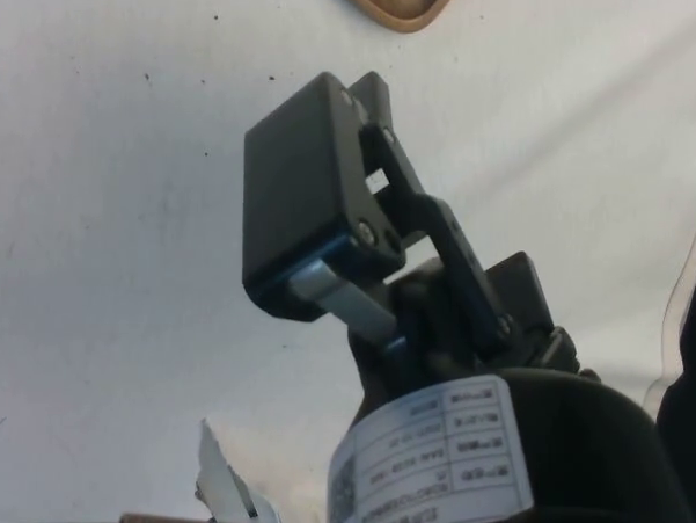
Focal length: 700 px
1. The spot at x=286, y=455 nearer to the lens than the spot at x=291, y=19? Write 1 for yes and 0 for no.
0
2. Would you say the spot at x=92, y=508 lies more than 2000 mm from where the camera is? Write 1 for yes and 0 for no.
0
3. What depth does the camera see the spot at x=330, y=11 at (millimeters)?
~388 mm.
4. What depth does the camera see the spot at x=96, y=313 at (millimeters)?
~494 mm.
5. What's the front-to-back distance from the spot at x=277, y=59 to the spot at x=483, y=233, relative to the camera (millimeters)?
~113 mm.
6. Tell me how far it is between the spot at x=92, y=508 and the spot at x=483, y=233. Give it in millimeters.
~430 mm.
